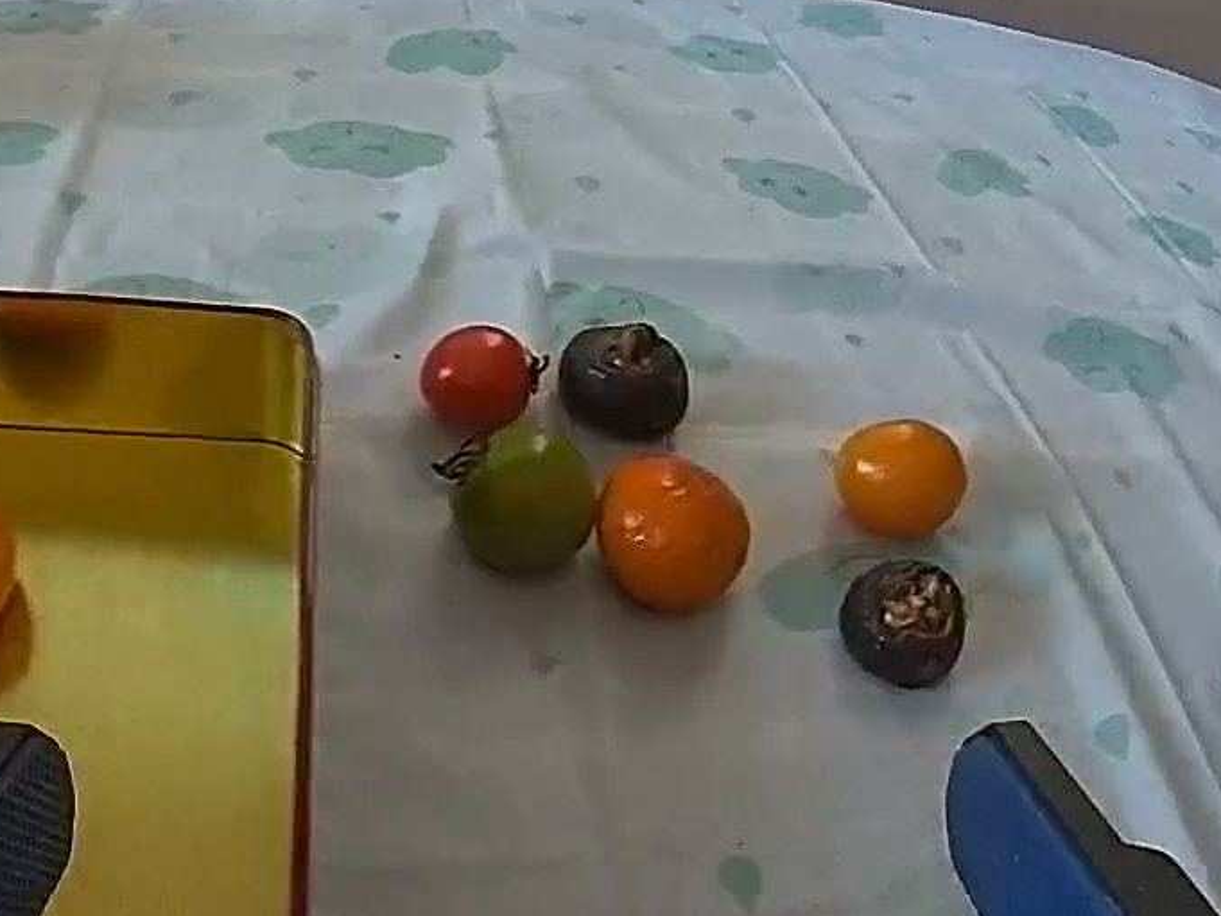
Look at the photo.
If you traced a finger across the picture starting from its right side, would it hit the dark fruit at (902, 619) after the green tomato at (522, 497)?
no
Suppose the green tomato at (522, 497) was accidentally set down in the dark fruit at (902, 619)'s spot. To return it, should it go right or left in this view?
left
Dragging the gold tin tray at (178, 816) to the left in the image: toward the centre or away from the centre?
away from the centre
